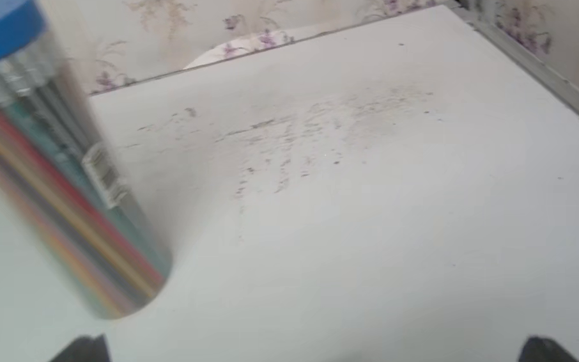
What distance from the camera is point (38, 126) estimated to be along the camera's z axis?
22.6 cm

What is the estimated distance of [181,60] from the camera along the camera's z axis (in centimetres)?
60.2

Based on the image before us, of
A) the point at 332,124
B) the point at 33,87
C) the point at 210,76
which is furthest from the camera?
the point at 210,76

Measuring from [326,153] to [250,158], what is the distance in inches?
2.94

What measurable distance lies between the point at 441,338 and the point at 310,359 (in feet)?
0.261

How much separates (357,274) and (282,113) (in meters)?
0.204

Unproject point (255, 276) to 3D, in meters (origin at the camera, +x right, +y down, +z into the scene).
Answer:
(-0.023, 0.062, 0.326)

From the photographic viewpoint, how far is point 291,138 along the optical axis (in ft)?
1.396

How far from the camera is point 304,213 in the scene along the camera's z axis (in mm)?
357

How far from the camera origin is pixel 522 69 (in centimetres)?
43.5

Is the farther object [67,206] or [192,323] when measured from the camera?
[192,323]

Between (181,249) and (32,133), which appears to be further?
(181,249)

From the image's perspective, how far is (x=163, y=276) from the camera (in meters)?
0.333

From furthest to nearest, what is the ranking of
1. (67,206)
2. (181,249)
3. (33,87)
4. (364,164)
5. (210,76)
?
(210,76)
(364,164)
(181,249)
(67,206)
(33,87)

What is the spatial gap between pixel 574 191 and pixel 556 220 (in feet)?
0.107

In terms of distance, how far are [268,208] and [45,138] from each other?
0.181 metres

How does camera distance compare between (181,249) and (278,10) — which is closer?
(181,249)

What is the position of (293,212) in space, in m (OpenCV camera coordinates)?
(0.004, 0.021, 0.359)

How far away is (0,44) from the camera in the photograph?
0.645 feet

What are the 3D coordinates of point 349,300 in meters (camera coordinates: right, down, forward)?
(0.041, 0.071, 0.298)

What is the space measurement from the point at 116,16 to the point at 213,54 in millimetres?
134

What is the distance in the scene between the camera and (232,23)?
0.584 meters

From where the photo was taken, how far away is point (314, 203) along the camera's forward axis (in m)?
0.362
